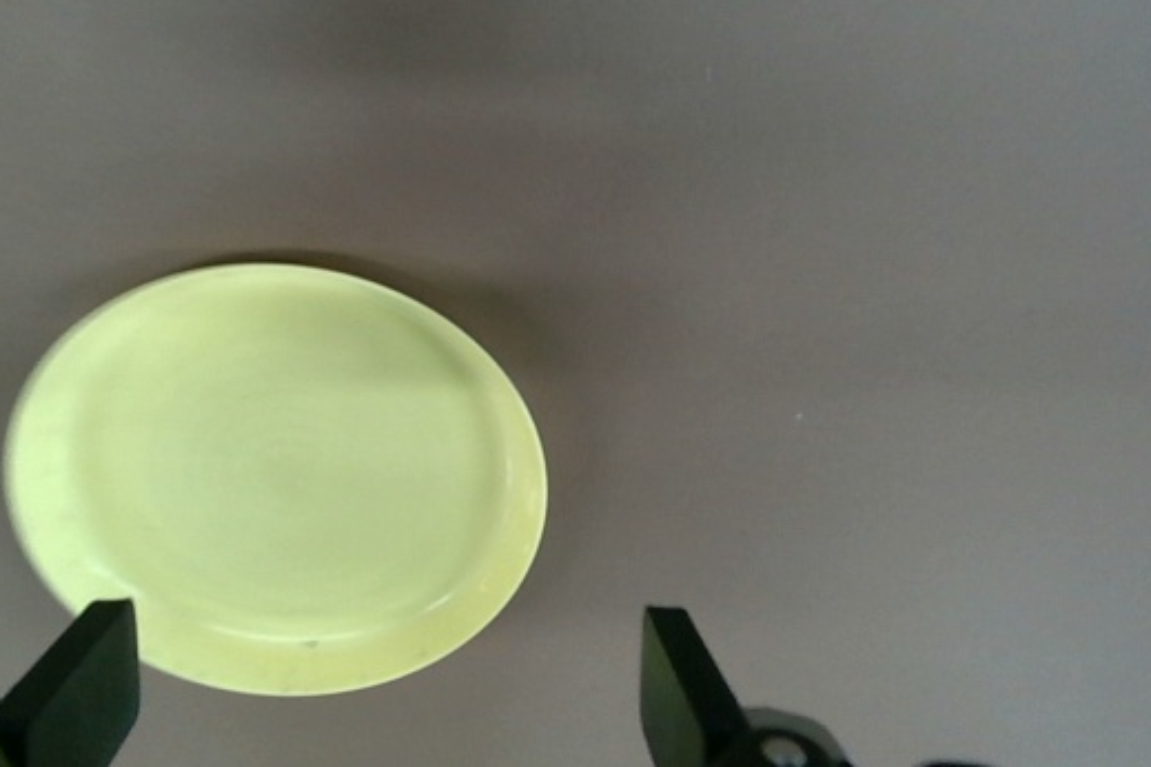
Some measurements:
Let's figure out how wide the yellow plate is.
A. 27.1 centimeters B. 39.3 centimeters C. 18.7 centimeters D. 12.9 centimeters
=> C
